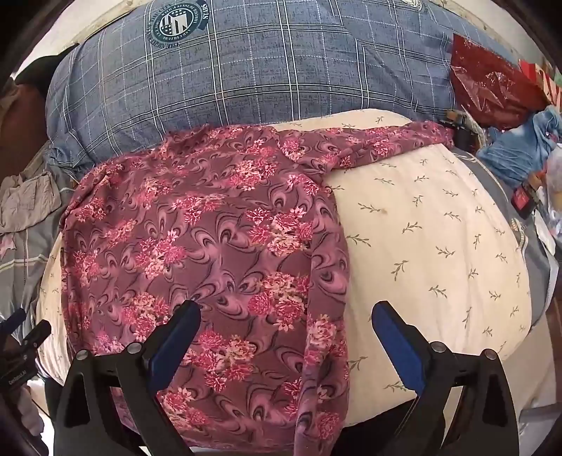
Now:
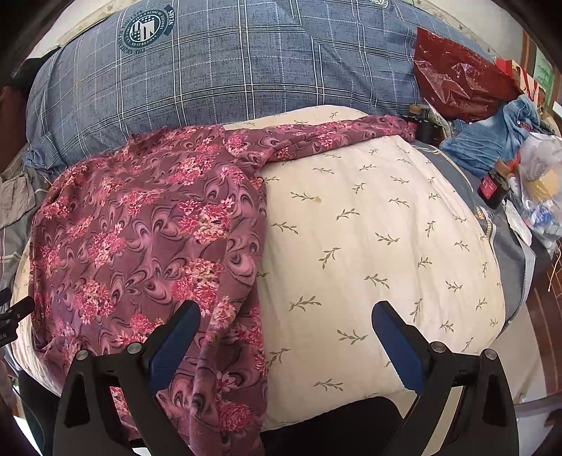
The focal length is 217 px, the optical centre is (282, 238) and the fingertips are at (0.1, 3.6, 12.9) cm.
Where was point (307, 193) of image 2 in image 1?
[373, 204]
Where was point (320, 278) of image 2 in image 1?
[393, 290]
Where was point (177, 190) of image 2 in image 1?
[238, 196]
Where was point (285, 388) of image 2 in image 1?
[360, 392]
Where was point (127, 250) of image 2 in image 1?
[189, 261]
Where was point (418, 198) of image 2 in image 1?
[467, 212]
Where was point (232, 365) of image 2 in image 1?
[325, 378]
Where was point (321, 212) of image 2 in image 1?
[389, 225]
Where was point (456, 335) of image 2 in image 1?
[494, 339]
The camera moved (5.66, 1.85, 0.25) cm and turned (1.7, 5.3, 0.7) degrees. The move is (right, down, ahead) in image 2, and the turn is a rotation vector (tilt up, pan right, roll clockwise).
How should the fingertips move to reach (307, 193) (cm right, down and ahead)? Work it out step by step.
Match in image 1: (373, 204)
Lens distortion: too large to triangulate
Depth ~ 25.6 cm
Right of the camera ~ 3.0 cm
Down from the camera ~ -5.5 cm
From the fingertips = (right, down, depth) - fingertips = (3.0, -5.5, 25.6) - (0.1, 3.6, 12.9) = (2.9, -9.1, 12.7) cm
Would the fingertips close on that exact spot? no
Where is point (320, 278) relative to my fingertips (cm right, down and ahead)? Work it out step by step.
Match in image 1: (393, 290)
Lens distortion: too large to triangulate
Depth ~ 19.3 cm
Right of the camera = (x - centre x) * depth / focal length = (320 - 282) * 19.3 / 217 = 3.4 cm
Down from the camera = (y - centre y) * depth / focal length = (278 - 238) * 19.3 / 217 = 3.6 cm
From the fingertips = (right, down, depth) - fingertips = (3.4, 3.6, 19.3) - (0.1, 3.6, 12.9) = (3.3, 0.0, 6.4) cm
Would the fingertips close on that exact spot? no
